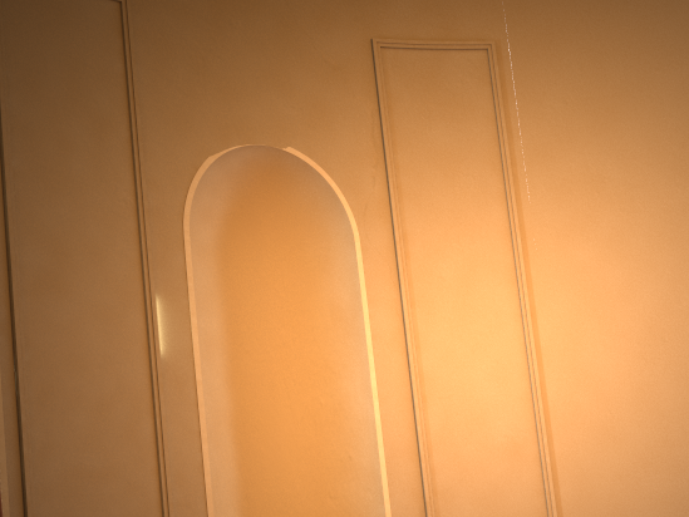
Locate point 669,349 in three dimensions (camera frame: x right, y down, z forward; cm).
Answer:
(176, 49, 589)

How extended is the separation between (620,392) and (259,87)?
8.11ft

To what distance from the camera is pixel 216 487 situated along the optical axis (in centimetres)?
553

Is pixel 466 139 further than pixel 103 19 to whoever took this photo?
Yes

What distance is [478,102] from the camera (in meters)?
6.23

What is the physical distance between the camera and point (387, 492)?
5518 millimetres

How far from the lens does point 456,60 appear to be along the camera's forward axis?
247 inches

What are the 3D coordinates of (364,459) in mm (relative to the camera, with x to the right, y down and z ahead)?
(100, 1030, 5660)

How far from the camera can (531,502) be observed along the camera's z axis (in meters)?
5.69

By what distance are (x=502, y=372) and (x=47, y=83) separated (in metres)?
2.62

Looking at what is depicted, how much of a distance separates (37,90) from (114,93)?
403 mm

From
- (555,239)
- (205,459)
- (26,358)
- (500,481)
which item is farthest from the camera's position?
(555,239)

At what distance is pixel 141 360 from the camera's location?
199 inches

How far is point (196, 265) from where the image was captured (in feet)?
19.0

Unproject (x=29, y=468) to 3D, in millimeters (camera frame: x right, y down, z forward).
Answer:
(-1238, 835, 4505)

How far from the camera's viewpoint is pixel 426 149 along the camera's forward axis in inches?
240

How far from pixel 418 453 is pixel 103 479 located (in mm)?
1635

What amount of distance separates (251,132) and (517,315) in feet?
5.51

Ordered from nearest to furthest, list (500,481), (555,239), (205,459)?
(205,459)
(500,481)
(555,239)

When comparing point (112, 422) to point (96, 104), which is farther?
point (96, 104)

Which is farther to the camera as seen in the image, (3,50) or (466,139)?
(466,139)

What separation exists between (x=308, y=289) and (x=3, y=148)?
1.80 metres

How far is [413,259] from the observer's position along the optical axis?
591 centimetres
